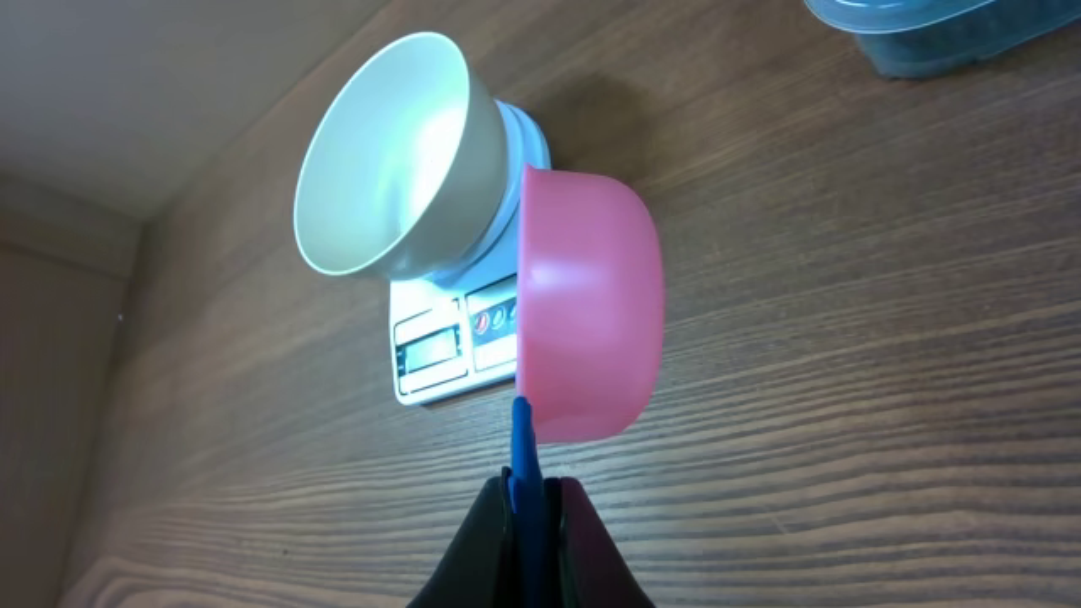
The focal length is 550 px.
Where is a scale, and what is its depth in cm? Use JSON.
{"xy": [451, 306], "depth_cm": 38.1}
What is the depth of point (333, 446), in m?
0.46
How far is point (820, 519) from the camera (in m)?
0.24
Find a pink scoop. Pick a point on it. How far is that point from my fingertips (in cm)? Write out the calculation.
Where the fingertips would meet: pixel (533, 504), depth ≈ 9.5 cm
Pink scoop: pixel (592, 277), depth ≈ 12.2 cm
Forward = object depth - fingertip depth = 12.2 - 9.5 = 2.7 cm
Right of the fingertips ≈ 1.3 cm
Down from the fingertips ≈ -4.0 cm
Distance = sqrt(forward^2 + right^2 + down^2) = sqrt(2.7^2 + 1.3^2 + (-4.0)^2) = 5.0 cm
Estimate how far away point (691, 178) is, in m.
0.32
